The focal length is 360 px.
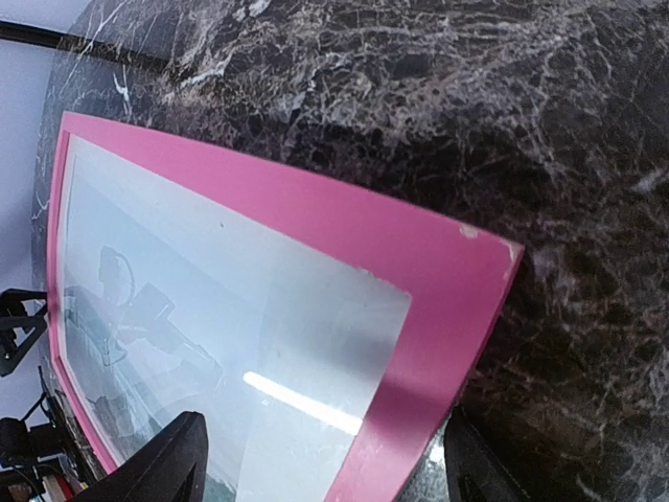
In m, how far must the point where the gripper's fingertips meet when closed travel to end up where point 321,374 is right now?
0.029

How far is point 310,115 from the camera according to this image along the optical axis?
0.126 meters

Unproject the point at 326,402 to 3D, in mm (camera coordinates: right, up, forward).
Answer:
(1, -54, 120)

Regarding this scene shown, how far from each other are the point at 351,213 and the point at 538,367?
6.8 cm

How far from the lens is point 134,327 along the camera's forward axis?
0.701 ft

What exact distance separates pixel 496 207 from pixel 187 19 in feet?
0.684

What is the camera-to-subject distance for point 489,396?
0.301 feet

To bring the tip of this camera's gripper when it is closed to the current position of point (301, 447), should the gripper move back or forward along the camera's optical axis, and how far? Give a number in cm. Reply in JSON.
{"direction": "forward", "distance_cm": 3.5}

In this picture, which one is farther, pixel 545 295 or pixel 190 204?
pixel 190 204

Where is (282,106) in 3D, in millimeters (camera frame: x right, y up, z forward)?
(-17, 58, 134)

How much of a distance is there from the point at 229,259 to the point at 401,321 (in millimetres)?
80

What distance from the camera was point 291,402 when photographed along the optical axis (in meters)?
0.131

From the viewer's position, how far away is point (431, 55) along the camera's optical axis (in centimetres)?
9.8

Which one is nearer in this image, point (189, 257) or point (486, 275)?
point (486, 275)

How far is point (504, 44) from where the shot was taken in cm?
8.4

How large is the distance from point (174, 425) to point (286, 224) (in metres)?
0.068

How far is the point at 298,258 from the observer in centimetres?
12.6

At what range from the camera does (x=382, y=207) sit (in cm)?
9.1

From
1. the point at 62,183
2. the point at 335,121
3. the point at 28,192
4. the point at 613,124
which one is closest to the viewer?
the point at 613,124

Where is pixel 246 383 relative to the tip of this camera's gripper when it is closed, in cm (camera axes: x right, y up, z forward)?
(-3.5, -0.5, 5.3)

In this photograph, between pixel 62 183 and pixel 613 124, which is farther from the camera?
pixel 62 183

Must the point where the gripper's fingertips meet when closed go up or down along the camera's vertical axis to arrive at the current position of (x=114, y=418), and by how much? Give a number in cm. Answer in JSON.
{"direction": "down", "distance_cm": 10.3}

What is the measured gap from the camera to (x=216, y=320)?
156mm

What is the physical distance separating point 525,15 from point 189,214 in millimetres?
162

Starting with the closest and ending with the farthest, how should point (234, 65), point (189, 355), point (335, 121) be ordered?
point (335, 121)
point (234, 65)
point (189, 355)

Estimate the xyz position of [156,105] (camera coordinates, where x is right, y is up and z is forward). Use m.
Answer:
(-0.108, 0.093, 0.198)

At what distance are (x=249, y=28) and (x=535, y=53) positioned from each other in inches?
5.02
